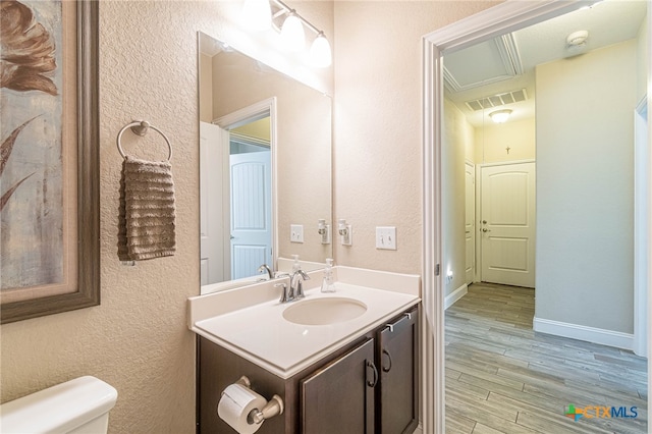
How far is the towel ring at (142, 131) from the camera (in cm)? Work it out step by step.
Edge pixels: (115, 141), (170, 142)
True span ≈ 18.3 cm
Span in the image = √((170 − 115)² + (142 − 141)²) = 55 px
Focal length ≈ 290 px
Depth = focal length × true span / span in the image = 290 × 18.3 / 55 = 96.5 cm
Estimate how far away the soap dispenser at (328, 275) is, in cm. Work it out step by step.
Edge pixels: (328, 258), (328, 292)
True span ≈ 18.6 cm
Span in the image = 292 − 258 = 34 px
Depth = focal length × true span / span in the image = 290 × 18.6 / 34 = 158.6 cm
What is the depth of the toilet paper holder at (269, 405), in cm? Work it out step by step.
Edge pixels: (244, 375), (257, 423)
True span ≈ 13.6 cm
Span in the image = √((257 − 244)² + (423 − 375)²) = 50 px
Depth = focal length × true span / span in the image = 290 × 13.6 / 50 = 78.9 cm
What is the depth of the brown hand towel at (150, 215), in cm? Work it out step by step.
Edge pixels: (147, 160), (145, 260)
True span ≈ 31.3 cm
Span in the image = √((147 − 145)² + (260 − 160)²) = 100 px
Depth = focal length × true span / span in the image = 290 × 31.3 / 100 = 90.8 cm
